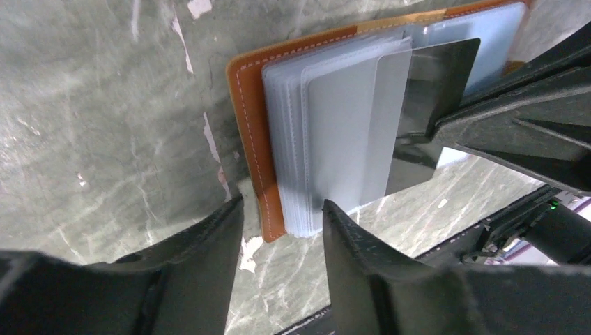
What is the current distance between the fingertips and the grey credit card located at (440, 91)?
About 9.5 cm straight-line.
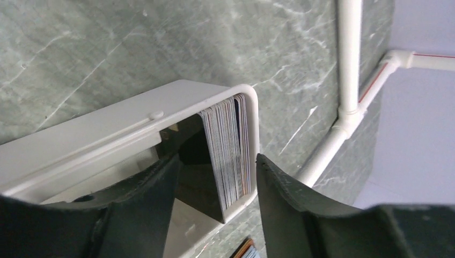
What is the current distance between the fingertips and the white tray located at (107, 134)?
About 6.8 cm straight-line.
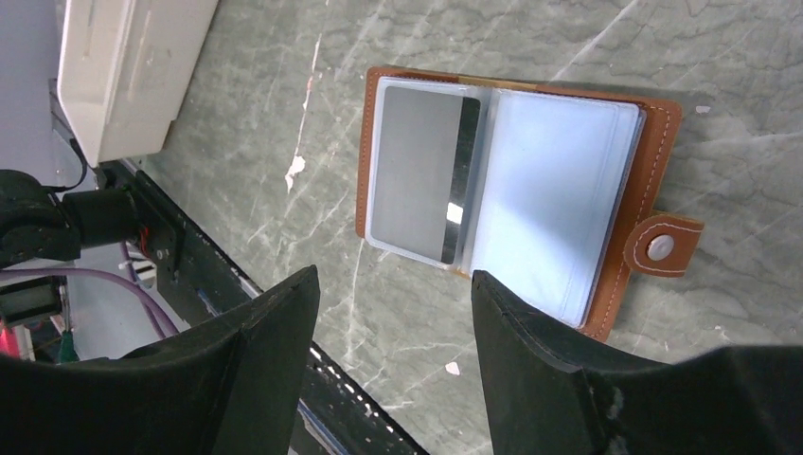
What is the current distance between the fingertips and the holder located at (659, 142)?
About 11.0 cm straight-line.
